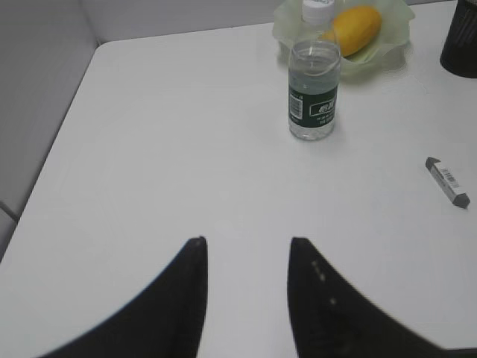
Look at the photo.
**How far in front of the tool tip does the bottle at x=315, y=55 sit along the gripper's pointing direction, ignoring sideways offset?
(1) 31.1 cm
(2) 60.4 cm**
(1) 31.1 cm

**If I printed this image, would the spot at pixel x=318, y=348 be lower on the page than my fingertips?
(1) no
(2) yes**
(2) yes

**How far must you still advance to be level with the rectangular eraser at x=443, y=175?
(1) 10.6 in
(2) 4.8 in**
(1) 10.6 in

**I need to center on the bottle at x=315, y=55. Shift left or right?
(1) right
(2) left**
(1) right

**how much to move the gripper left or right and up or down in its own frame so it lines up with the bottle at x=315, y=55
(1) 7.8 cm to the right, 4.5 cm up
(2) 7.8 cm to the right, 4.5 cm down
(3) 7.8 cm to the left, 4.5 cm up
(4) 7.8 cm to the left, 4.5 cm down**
(1) 7.8 cm to the right, 4.5 cm up

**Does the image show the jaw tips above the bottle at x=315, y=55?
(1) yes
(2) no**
(2) no

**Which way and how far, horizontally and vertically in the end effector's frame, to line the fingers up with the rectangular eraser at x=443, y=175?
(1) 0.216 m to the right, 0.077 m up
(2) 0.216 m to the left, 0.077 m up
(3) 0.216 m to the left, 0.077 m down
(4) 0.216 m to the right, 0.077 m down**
(4) 0.216 m to the right, 0.077 m down

